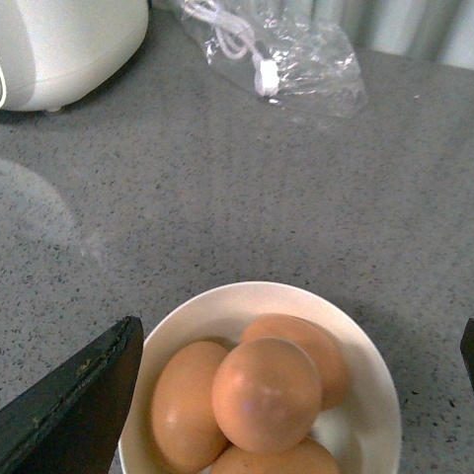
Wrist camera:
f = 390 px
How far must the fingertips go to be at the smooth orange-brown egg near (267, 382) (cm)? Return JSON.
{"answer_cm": 4.8}

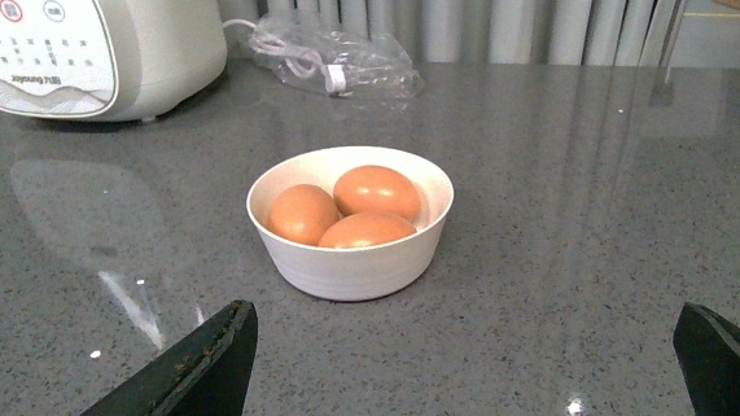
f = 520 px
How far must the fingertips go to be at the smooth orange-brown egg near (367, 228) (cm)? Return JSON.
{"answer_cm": 17.7}

